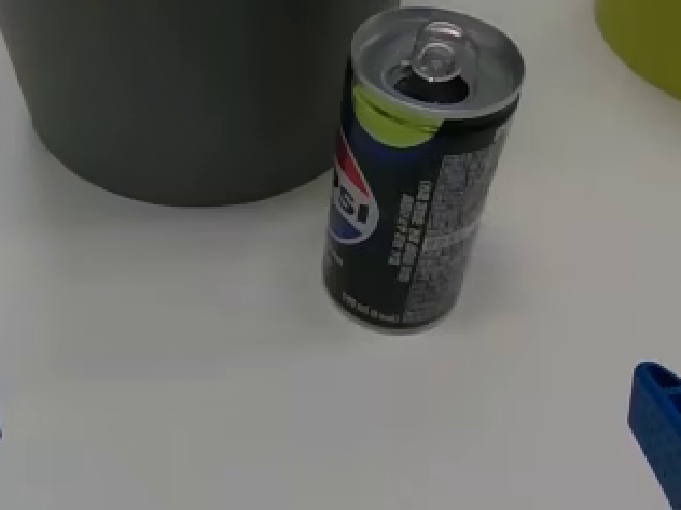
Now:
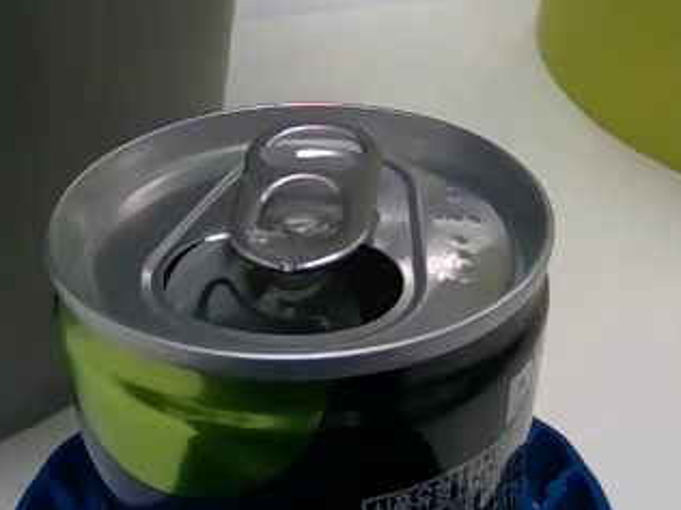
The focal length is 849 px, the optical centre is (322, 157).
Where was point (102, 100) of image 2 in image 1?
[354, 13]
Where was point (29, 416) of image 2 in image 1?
[280, 187]
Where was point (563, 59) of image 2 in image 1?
[608, 20]
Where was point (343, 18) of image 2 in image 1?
out of view
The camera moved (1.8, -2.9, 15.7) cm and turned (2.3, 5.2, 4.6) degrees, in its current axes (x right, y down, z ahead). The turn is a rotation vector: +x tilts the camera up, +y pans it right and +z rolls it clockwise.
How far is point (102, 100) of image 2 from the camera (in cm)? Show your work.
Match in image 1: (354, 13)
Lens distortion: small
Corrected for the turn = (354, 13) rotated by (-2.3, -5.2, -4.6) degrees = (267, 49)
Shift in x = 267 - 102 = 165 px
Pixels from centre = 267 - 322 = -55 px
Depth = (focal length * move right - pixels from centre * move ahead) / shift = (849 * 1.8 - (-55) * 15.7) / 165 = (1528.2 - (-863.5)) / 165 = 2391.7 / 165 = 14.5 cm
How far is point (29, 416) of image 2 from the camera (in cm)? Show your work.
Match in image 1: (280, 187)
Lens distortion: small
Corrected for the turn = (280, 187) rotated by (-2.3, -5.2, -4.6) degrees = (206, 228)
Shift in y = 228 - 416 = -188 px
Pixels from centre = 228 - 157 = 71 px
Depth = (focal length * move down - pixels from centre * move ahead) / shift = (849 * (-2.9) - 71 * 15.7) / (-188) = (-2462.1 - 1114.7) / (-188) = -3576.8 / (-188) = 19.0 cm
